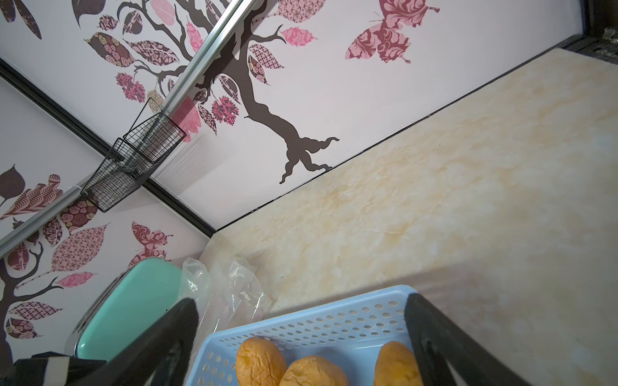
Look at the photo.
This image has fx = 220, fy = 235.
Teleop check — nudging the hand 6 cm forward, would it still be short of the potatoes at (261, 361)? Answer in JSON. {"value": true}
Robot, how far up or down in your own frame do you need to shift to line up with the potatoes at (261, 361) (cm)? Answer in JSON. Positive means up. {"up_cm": -21.3}
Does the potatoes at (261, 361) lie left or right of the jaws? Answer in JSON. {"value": "left"}
